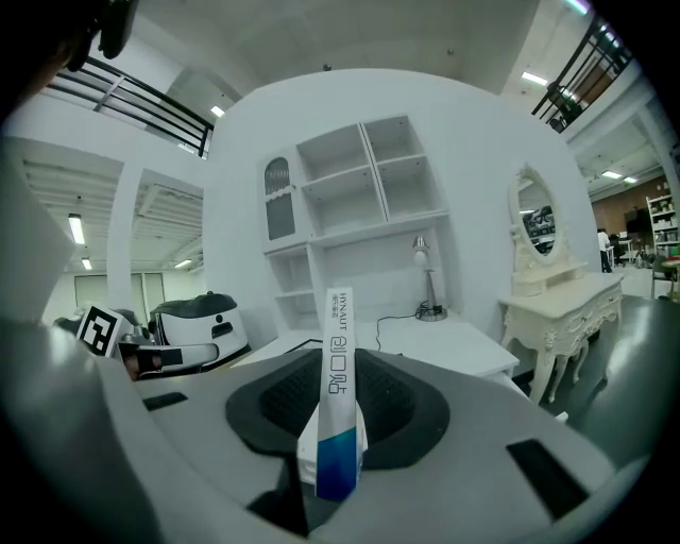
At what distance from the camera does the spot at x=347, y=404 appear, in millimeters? Roughly 88 millimeters
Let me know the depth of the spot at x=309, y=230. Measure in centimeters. Roughly 84.1 centimeters
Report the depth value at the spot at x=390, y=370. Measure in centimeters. Roughly 7.2 centimeters
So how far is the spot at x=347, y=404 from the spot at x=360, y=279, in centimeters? Roughly 89.7 centimeters
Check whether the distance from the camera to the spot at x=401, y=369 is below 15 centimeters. Yes
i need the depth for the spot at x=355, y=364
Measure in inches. Roughly 3.9 inches
